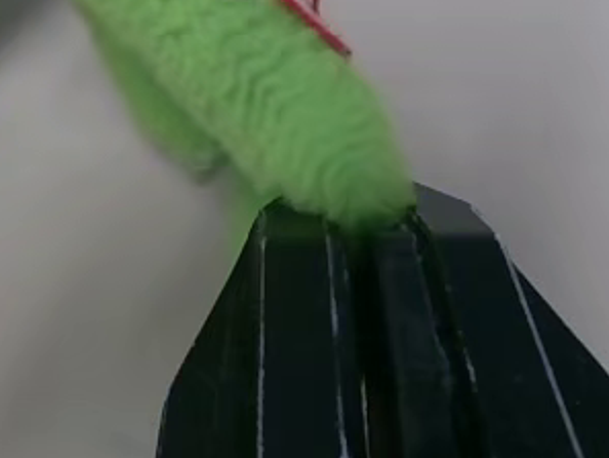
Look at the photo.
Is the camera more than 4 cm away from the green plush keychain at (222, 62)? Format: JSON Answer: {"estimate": true}
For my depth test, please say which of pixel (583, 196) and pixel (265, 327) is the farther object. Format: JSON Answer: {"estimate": "pixel (583, 196)"}
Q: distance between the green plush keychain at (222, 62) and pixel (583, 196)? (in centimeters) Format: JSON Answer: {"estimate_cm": 6.3}
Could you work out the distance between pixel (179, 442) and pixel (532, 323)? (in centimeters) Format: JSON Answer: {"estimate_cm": 3.0}
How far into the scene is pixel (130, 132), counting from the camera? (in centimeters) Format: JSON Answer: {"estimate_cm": 12.8}
